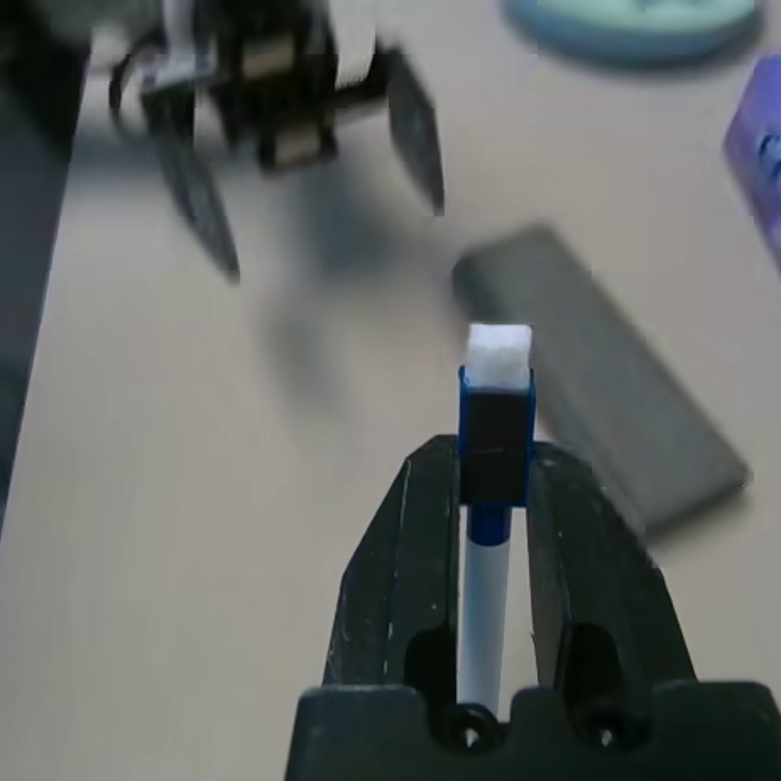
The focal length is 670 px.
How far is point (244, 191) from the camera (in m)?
0.367
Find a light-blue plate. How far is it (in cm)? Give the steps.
Pixel: (644, 32)
Edge pixels: (528, 32), (746, 32)
Size in the image = 746 - 528 = 218 px
Physical size ~ 14.2 cm
Distance = focal length * physical size / size in the image = 670 * 14.2 / 218 = 43.6 cm
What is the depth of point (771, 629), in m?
0.249
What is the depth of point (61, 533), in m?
0.260
